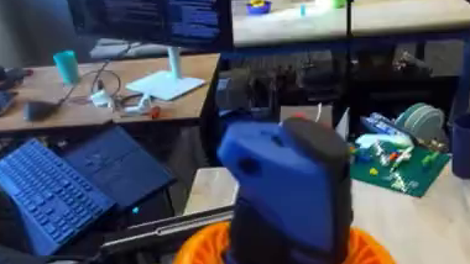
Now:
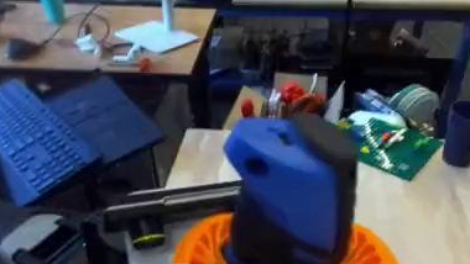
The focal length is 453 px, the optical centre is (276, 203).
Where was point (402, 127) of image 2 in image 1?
[408, 146]
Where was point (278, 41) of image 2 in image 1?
[285, 77]
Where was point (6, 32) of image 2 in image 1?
[25, 96]
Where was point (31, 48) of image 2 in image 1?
[49, 108]
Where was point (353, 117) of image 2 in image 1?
[359, 141]
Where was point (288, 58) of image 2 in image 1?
[295, 92]
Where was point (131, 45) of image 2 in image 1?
[142, 95]
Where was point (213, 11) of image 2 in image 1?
[217, 55]
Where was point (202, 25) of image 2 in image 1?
[207, 69]
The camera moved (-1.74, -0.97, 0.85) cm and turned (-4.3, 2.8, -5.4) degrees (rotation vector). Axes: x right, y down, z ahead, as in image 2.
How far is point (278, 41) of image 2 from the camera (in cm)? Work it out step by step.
In image 1: (285, 77)
Lens distortion: small
Corrected for the turn = (285, 77) rotated by (4.3, -2.8, 5.4) degrees = (277, 40)
Shift in x = 277 - 278 = -1 px, too small to triangulate
Depth ≈ 285.0 cm
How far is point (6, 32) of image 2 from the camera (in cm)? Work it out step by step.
In image 1: (25, 96)
Lens distortion: small
Corrected for the turn = (25, 96) rotated by (4.3, -2.8, 5.4) degrees = (2, 30)
Shift in x = 2 - 6 = -4 px, too small to triangulate
Depth ≈ 159.4 cm
